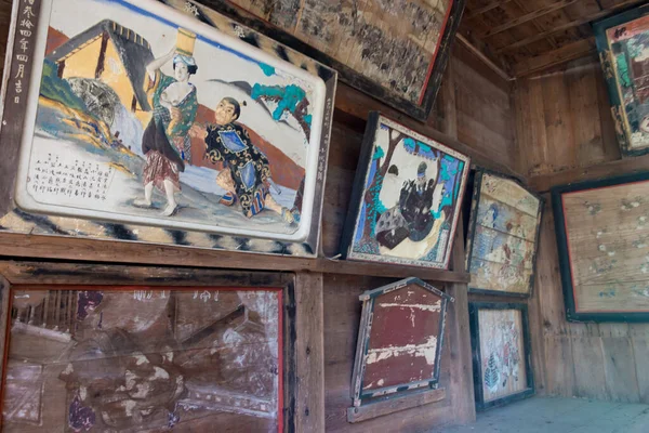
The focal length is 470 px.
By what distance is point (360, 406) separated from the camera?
2.34 meters

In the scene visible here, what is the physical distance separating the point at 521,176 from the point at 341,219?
2.37 meters

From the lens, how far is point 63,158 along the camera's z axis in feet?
4.54

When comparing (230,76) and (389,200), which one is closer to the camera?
(230,76)

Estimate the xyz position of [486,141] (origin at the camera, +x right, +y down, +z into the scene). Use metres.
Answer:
(1.33, -0.62, 3.87)

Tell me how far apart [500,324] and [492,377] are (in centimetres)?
42

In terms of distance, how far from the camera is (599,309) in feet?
12.1

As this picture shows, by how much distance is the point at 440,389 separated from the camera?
2.82 meters

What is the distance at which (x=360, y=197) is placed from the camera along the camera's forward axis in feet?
7.72

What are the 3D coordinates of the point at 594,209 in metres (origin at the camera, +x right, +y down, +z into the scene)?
(2.19, -0.06, 3.81)

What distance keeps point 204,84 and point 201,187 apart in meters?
0.38

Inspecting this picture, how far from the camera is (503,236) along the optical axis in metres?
3.64

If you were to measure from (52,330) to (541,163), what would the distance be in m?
4.03

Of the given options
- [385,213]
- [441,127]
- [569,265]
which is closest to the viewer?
[385,213]

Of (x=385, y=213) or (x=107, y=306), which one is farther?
(x=385, y=213)

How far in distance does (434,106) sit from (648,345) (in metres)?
2.41

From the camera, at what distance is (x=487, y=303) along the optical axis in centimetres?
346

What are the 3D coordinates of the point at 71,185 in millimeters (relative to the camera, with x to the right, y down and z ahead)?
(-752, -92, 1398)

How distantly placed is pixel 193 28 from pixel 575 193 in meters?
3.46

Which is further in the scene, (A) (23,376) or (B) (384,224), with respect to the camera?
(B) (384,224)

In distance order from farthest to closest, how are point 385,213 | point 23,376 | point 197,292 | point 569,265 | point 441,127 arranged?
point 569,265 > point 441,127 > point 385,213 > point 197,292 > point 23,376

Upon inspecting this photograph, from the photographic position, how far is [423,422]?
271 centimetres

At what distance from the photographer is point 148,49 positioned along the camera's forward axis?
158cm
